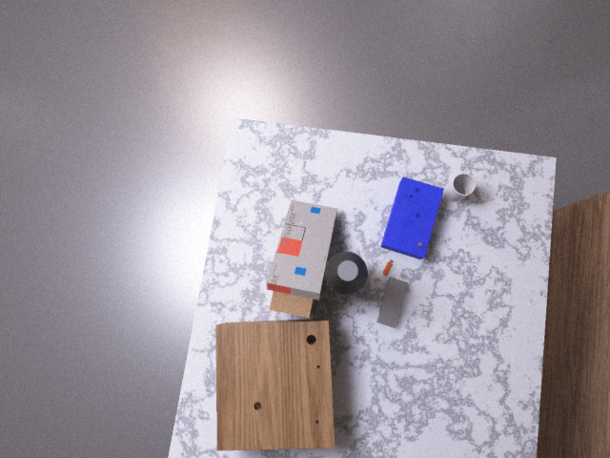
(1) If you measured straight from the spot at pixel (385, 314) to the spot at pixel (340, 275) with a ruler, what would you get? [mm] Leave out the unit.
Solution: 208
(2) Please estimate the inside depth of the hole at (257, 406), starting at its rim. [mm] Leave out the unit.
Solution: 13
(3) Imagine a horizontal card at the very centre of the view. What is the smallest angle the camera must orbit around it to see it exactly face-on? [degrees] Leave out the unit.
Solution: 10
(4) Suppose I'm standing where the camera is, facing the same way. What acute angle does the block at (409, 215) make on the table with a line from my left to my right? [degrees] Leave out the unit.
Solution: 72
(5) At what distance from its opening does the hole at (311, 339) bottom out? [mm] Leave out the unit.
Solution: 31
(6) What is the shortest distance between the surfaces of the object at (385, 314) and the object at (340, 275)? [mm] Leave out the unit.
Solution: 49
